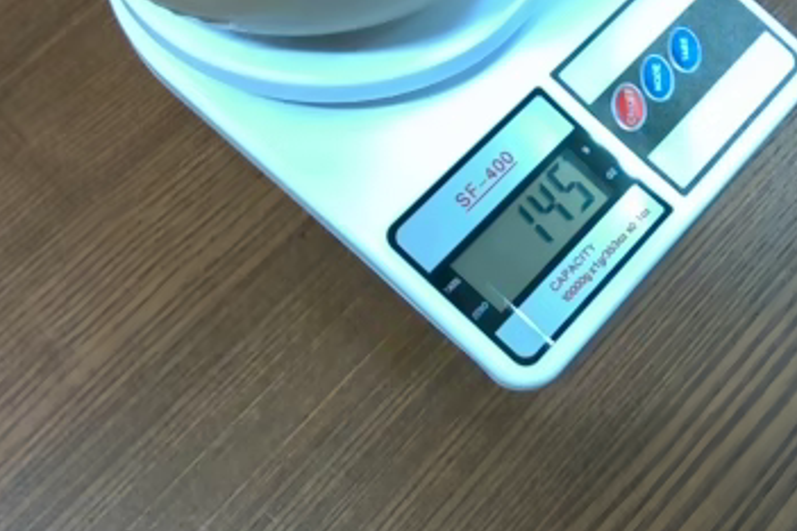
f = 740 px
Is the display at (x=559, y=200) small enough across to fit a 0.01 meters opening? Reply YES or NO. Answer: NO
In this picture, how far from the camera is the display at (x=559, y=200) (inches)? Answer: That's 9 inches.
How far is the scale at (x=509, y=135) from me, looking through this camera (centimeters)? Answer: 22 centimeters from the camera.
